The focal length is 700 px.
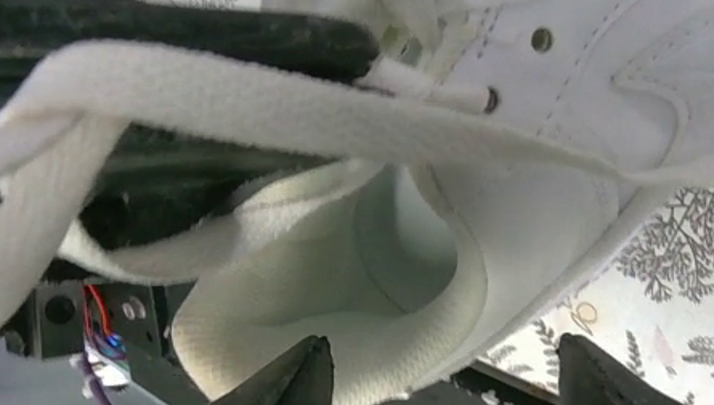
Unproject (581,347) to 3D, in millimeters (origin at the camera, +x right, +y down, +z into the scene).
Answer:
(45, 29, 132)

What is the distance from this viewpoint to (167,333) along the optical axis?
421 millimetres

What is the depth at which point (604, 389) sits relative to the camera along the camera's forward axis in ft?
0.341

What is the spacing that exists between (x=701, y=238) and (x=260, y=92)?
16.1 centimetres

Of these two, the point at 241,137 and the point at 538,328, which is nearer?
the point at 241,137

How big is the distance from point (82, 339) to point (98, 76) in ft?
0.286

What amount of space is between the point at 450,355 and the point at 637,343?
93 mm

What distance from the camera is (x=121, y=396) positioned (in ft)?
1.643

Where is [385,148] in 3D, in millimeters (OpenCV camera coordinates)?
(4, -7, 91)

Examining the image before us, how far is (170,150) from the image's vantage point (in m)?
0.097

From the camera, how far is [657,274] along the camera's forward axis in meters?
0.209

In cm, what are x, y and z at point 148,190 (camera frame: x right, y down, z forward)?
(-3.5, -0.2, 12.6)

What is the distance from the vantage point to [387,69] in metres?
0.099

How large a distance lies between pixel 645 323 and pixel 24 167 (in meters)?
0.191

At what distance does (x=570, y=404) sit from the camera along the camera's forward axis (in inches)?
5.28

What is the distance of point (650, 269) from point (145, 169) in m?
0.165

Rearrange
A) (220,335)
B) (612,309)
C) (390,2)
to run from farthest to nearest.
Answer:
(612,309), (220,335), (390,2)

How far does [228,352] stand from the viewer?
17.6cm

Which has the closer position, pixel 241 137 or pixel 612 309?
pixel 241 137

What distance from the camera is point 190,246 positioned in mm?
124

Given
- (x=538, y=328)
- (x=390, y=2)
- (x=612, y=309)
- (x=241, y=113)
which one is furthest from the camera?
(x=538, y=328)

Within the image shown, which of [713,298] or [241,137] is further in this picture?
[713,298]
